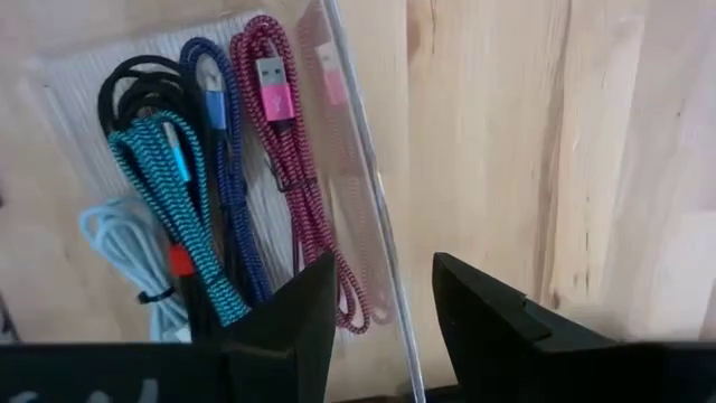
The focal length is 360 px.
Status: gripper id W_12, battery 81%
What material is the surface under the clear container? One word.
Wood
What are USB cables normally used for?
Charging devices and transferring data
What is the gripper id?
W_12
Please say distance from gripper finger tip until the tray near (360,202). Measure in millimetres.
approx. 105 mm
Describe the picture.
A robot's black gripper is above a wooden surface, beside a clear container holding several bundled braided cables.
